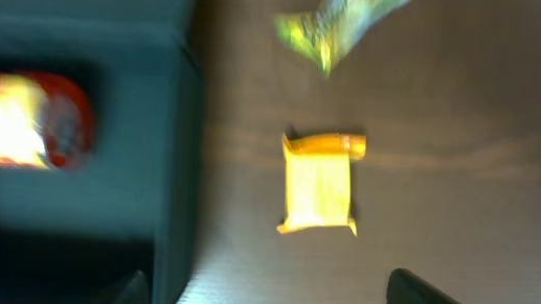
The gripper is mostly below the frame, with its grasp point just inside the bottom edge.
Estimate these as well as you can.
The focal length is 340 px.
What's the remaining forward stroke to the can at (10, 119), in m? 0.135 m
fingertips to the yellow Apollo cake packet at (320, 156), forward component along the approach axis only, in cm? 17.4 cm
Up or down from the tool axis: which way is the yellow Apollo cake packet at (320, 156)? down
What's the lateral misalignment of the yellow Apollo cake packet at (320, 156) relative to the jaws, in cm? 4.4 cm right
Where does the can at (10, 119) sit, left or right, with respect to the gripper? left
